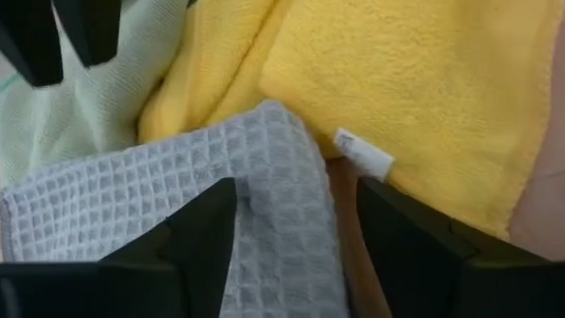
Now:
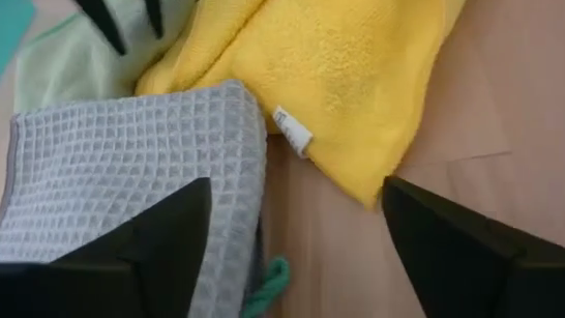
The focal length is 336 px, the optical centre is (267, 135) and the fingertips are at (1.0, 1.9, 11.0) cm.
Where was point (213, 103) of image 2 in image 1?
[252, 133]
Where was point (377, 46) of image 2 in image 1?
[447, 26]
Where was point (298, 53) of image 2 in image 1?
[351, 54]
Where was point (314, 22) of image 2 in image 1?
[363, 10]
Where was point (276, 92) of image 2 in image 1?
[333, 110]
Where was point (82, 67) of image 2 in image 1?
[68, 112]
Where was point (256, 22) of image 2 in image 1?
[278, 22]
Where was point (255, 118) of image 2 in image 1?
[308, 146]
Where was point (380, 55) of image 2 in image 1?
[453, 37]
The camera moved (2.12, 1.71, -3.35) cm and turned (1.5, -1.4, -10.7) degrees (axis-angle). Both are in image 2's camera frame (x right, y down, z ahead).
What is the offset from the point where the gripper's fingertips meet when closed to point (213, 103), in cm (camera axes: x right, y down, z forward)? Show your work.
Match in image 1: (252, 133)
Lens distortion: small
Corrected for the turn = (252, 133) rotated by (-1.5, 1.4, 10.7) degrees = (260, 140)
Shift in x = 260 − 213 = 47 px
Pixels from centre = 260 − 267 = -7 px
Depth = (focal length × move right − pixels from centre × move ahead) ÷ shift = (336 × 2.12 − (-7) × (-3.35)) ÷ 47 = (712.32 − 23.45) ÷ 47 = 688.87 ÷ 47 = 14.7 cm
Right of the camera = (x − centre x) × depth ÷ focal length = (213 − 267) × 14.7 ÷ 336 = -2.4 cm
Down from the camera = (y − centre y) × depth ÷ focal length = (103 − 135) × 14.7 ÷ 336 = -1.4 cm
From the fingertips = (right, down, depth) − fingertips = (-2.4, -1.4, 14.7) − (1.0, 1.9, 11.0) = (-3.4, -3.3, 3.7) cm
Would the fingertips close on that exact spot? no
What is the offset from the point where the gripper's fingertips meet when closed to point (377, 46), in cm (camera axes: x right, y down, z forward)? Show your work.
Match in image 1: (447, 26)
Lens distortion: small
Corrected for the turn = (447, 26) rotated by (-1.5, 1.4, 10.7) degrees = (473, 70)
Shift in x = 473 − 377 = 96 px
Pixels from centre = 473 − 267 = 206 px
Depth = (focal length × move right − pixels from centre × move ahead) ÷ shift = (336 × 2.12 − 206 × (-3.35)) ÷ 96 = (712.32 − (-690.1)) ÷ 96 = 1402.42 ÷ 96 = 14.6 cm
Right of the camera = (x − centre x) × depth ÷ focal length = (377 − 267) × 14.6 ÷ 336 = 4.8 cm
Down from the camera = (y − centre y) × depth ÷ focal length = (46 − 135) × 14.6 ÷ 336 = -3.9 cm
From the fingertips = (right, down, depth) − fingertips = (4.8, -3.9, 14.6) − (1.0, 1.9, 11.0) = (3.8, -5.8, 3.6) cm
Would the fingertips close on that exact spot? no
